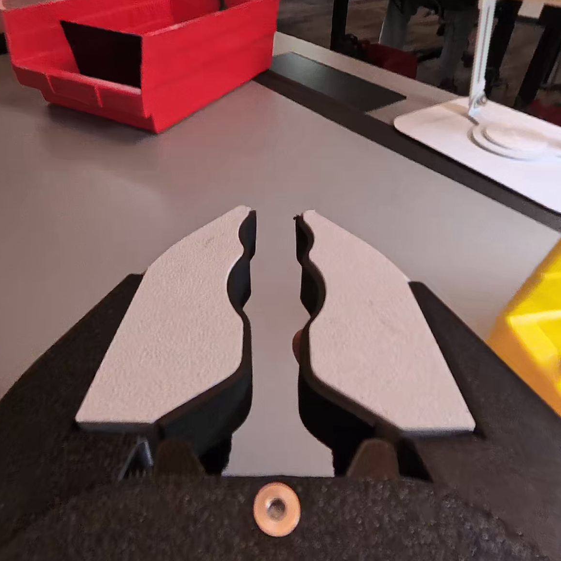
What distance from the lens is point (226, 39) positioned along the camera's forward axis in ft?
1.446

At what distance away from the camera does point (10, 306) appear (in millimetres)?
254

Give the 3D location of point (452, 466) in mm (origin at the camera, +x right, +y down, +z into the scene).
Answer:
(26, 27, 62)

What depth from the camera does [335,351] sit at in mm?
79

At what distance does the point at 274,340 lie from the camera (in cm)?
24.1

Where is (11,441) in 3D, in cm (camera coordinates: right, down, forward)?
(-4.1, 2.4, 6.3)

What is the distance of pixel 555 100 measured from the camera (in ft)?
7.537

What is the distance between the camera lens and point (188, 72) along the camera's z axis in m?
0.412

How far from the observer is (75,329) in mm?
81

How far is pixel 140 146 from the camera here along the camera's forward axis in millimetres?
402

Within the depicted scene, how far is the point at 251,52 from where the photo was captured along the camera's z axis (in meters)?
0.503
